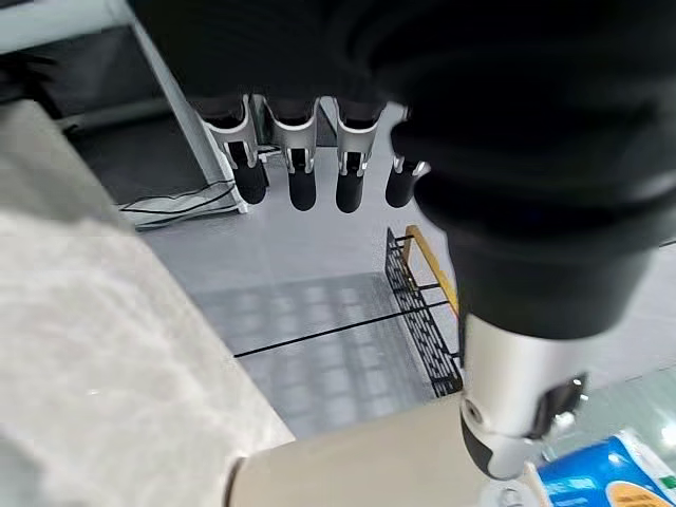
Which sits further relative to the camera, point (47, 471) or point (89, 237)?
point (89, 237)

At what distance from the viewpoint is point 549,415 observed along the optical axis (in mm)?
72

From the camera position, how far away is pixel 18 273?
77 millimetres

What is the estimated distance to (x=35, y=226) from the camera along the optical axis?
0.277 ft

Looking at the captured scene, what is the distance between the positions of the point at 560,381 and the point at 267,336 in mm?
564

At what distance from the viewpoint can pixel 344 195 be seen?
0.613 feet

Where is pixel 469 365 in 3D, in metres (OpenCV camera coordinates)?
(0.029, 0.021, 0.075)

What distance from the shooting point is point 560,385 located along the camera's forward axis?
0.214ft

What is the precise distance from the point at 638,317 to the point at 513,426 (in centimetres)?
67.2

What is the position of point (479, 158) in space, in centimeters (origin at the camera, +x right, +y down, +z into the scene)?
(2.1, -1.7, 4.9)

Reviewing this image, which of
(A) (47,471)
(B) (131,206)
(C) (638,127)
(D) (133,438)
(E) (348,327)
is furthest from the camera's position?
(B) (131,206)

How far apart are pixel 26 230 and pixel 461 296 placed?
106 millimetres

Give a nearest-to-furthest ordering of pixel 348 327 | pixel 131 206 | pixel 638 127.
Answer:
1. pixel 638 127
2. pixel 348 327
3. pixel 131 206

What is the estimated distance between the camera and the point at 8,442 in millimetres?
63

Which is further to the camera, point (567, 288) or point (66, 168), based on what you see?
point (66, 168)

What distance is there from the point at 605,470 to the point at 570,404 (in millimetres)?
172

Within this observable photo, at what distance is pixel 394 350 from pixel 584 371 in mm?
506

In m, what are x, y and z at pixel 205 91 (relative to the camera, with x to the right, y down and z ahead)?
(-0.030, -0.040, 0.073)

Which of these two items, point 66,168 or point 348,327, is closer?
point 66,168

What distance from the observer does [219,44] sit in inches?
2.31

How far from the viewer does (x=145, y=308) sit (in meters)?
0.107

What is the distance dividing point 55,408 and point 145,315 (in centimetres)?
3.7

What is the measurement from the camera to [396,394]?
0.510 meters
